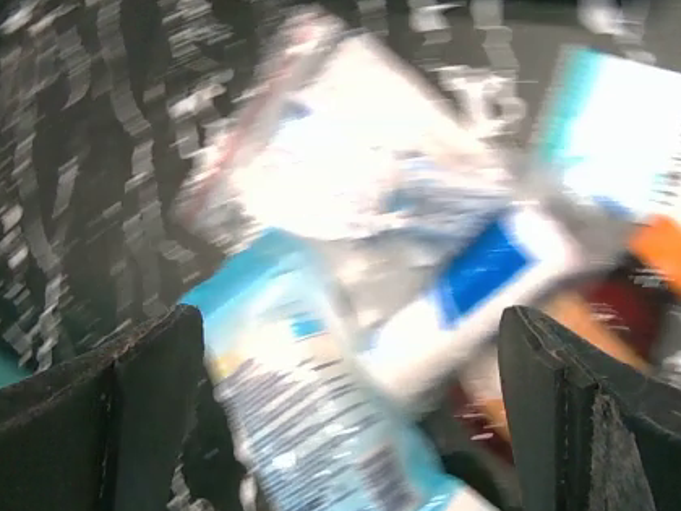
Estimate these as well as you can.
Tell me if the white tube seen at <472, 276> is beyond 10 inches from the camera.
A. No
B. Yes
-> A.
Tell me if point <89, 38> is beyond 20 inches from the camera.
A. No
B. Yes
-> A.
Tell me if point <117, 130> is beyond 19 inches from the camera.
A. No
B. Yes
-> A.
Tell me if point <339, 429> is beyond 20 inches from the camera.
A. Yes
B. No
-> B.
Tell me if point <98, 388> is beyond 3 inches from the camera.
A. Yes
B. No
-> A.
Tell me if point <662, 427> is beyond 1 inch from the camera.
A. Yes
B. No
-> A.
